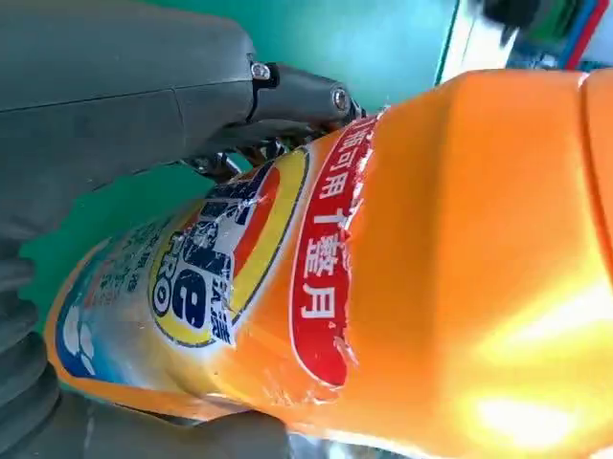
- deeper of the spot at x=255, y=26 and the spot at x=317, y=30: The spot at x=317, y=30.
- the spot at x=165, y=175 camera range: 32.5 centimetres.
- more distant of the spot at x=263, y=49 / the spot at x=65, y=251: The spot at x=263, y=49.
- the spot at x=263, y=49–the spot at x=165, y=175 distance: 14.2 centimetres.
